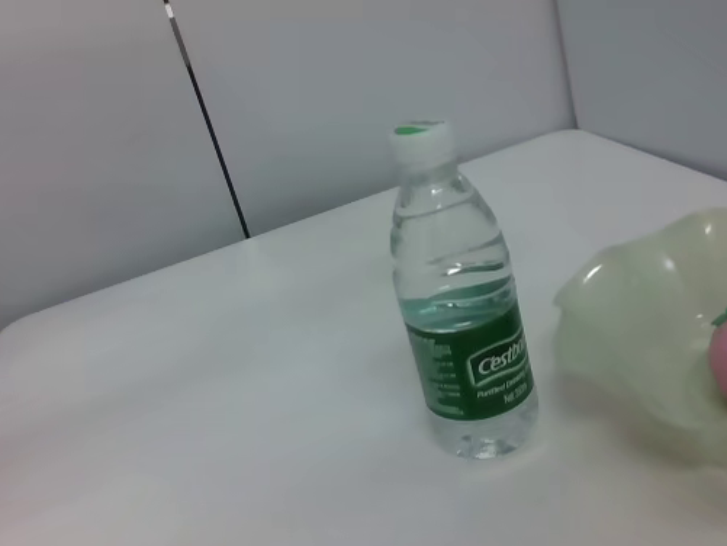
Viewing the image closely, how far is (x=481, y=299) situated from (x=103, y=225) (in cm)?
52.5

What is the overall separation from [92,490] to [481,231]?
0.292 metres

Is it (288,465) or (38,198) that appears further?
(38,198)

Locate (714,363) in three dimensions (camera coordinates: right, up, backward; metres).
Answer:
(0.177, -0.046, -0.443)

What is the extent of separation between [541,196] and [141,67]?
38.1cm

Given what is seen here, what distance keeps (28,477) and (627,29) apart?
0.603 metres

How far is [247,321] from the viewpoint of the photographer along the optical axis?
697mm

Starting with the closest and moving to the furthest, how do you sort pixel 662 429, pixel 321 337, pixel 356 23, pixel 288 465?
pixel 662 429, pixel 288 465, pixel 321 337, pixel 356 23

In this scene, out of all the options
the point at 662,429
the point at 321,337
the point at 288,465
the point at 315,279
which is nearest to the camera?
the point at 662,429

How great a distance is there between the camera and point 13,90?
30.64 inches

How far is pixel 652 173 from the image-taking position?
0.767 m

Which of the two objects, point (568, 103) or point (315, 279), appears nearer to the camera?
point (315, 279)

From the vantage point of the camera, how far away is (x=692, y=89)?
72.4cm

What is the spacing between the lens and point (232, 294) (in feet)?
2.477

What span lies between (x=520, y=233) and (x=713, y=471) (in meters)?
0.331

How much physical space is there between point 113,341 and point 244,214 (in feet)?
0.738

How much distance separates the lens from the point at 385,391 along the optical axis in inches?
21.88

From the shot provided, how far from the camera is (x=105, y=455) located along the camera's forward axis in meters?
0.570

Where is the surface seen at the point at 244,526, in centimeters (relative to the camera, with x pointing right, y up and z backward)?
(-6.3, -13.5, -47.0)

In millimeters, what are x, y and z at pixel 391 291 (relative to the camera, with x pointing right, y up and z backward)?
(22, -14, -685)

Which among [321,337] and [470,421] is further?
[321,337]

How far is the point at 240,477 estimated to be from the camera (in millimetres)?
511

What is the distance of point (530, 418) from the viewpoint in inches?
18.54
